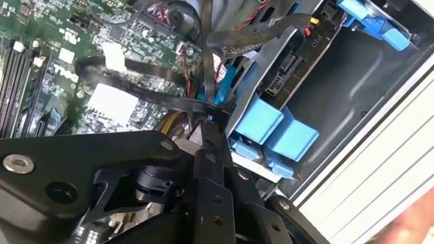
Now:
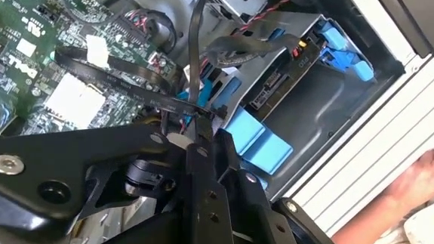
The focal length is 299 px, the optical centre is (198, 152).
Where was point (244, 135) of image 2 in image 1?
[262, 124]
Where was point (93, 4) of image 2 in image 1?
[118, 4]
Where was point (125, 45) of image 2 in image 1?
[151, 40]
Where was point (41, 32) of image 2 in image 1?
[77, 40]
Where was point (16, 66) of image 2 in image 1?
[61, 73]
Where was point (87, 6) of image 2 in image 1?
[113, 7]
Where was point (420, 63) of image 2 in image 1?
out of view
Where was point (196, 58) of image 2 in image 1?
[207, 50]
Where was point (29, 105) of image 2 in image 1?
[76, 107]
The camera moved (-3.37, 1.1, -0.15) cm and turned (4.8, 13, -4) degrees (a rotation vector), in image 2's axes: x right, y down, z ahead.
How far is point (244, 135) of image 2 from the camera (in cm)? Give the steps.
Match in image 1: (262, 124)
Lens distortion: small
Corrected for the turn = (262, 124) rotated by (-4.8, -13, 4) degrees = (194, 152)
Disparity in x = 194 - 244 = -50 px
Pixels from centre = 194 - 198 = -4 px
Depth = (focal length * move right - pixels from centre * move ahead) / disparity = (299 * (-3.37) - (-4) * (-0.15)) / (-50) = (-1007.63 - 0.6) / (-50) = -1008.23 / (-50) = 20.2 cm
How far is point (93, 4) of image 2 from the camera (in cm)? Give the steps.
Match in image 1: (118, 4)
Lens distortion: small
Corrected for the turn = (118, 4) rotated by (-4.8, -13, 4) degrees = (55, 15)
Disparity in x = 55 - 93 = -38 px
Pixels from centre = 55 - 198 = -143 px
Depth = (focal length * move right - pixels from centre * move ahead) / disparity = (299 * (-3.37) - (-143) * (-0.15)) / (-38) = (-1007.63 - 21.45) / (-38) = -1029.08 / (-38) = 27.1 cm
